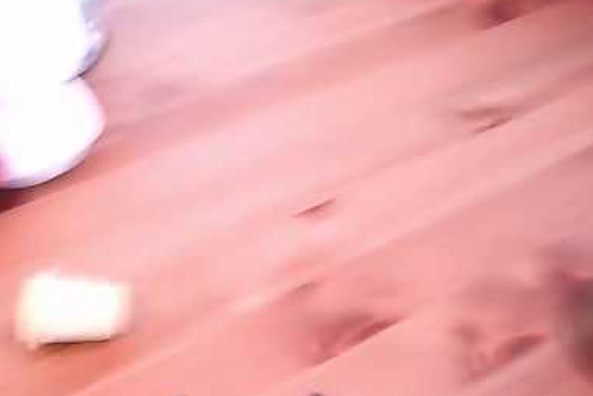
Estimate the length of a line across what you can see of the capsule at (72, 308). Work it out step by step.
Actual size ≈ 3.2 cm
Endpoints: (72, 275), (72, 343)
Apparent size = 343 − 275 = 68 px
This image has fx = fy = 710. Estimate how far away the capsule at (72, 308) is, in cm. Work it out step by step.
Depth = focal length × actual size / apparent size = 710 × 3.2 / 68 = 33.4 cm
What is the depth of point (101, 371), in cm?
33.9
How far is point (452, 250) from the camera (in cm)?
38.9
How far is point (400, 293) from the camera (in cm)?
36.8
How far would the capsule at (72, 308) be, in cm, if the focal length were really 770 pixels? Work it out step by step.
Depth = focal length × actual size / apparent size = 770 × 3.2 / 68 = 36.2 cm
